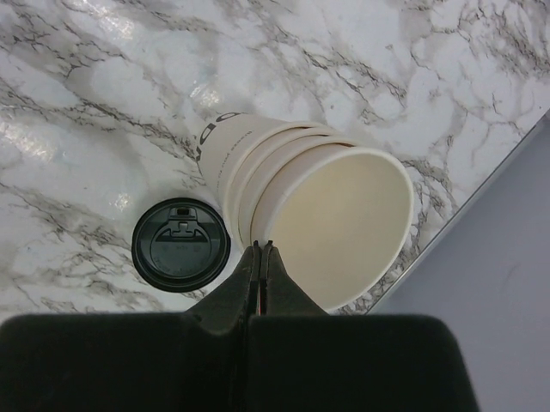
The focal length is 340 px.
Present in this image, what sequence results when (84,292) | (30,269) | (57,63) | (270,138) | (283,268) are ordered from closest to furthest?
(283,268)
(270,138)
(57,63)
(30,269)
(84,292)

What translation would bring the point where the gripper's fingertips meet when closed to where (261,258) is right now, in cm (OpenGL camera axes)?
(0.0, 0.1, 2.3)

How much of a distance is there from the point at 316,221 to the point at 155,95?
202mm

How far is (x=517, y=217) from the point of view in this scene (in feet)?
1.42

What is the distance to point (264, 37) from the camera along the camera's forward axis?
1.023 feet

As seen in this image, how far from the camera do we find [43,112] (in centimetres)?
28.5

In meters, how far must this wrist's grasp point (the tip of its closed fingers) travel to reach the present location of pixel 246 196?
0.03

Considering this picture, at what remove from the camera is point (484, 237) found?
451 millimetres

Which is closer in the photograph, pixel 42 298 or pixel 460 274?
pixel 42 298

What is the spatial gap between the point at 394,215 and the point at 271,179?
7.4 centimetres

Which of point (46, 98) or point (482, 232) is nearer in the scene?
point (46, 98)

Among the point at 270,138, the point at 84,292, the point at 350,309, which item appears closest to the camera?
the point at 270,138

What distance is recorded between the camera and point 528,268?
0.39 metres

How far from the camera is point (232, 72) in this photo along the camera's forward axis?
12.39 inches

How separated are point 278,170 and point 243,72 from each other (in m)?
0.20

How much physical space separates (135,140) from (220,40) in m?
0.12

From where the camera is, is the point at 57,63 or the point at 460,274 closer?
the point at 57,63

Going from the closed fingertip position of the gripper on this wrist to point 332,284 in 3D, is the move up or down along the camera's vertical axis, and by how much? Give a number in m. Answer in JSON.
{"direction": "down", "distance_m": 0.023}

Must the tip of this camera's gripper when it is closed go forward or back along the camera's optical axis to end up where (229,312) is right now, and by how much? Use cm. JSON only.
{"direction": "back", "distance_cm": 7.2}

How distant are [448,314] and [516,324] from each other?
7.6 centimetres

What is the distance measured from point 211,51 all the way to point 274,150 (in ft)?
0.63

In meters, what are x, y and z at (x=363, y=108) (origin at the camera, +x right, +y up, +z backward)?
(0.093, 0.106, -0.361)

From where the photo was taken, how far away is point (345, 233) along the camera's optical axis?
0.20 m

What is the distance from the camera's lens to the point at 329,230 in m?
0.20

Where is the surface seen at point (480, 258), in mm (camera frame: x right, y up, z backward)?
(266, -67, -437)

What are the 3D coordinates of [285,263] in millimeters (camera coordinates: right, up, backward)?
(5, -31, -189)

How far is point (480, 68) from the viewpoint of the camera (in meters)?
0.38
